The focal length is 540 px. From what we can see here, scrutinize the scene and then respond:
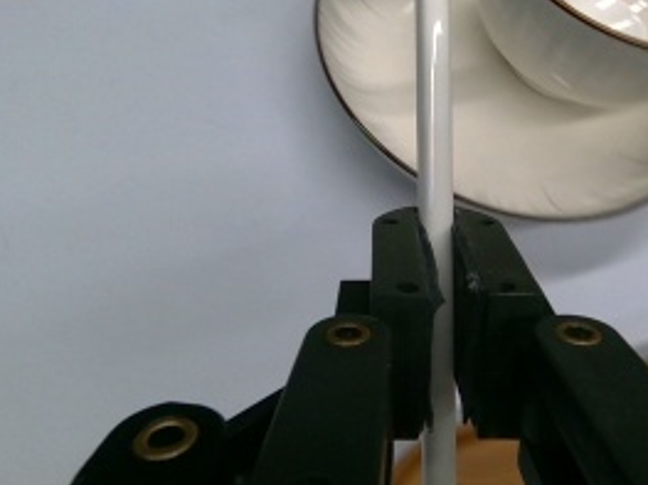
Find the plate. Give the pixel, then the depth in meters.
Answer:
(392,80), 0.240 meters

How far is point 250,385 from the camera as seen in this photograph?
0.630 feet

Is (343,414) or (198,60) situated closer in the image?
(343,414)

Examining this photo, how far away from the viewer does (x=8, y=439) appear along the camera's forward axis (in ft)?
0.607

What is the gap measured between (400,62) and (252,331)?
13.8 cm

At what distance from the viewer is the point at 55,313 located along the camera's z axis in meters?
0.201

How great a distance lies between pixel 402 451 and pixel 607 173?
0.148 meters

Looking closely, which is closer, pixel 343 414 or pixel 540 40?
pixel 343 414

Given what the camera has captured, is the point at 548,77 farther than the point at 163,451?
Yes

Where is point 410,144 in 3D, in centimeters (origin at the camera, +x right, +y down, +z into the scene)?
(3.7, -4.1, 22.3)

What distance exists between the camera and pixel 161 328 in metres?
0.200

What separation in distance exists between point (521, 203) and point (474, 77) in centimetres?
7.0

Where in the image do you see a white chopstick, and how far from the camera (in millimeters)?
[434, 107], 101 millimeters

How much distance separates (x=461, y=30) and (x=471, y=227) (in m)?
0.188

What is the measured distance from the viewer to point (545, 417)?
0.072 m

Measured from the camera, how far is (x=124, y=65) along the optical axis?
247mm

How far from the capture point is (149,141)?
0.232 metres

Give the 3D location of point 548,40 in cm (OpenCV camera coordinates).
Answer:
(8.2, -7.4, 18.7)

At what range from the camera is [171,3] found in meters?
0.263
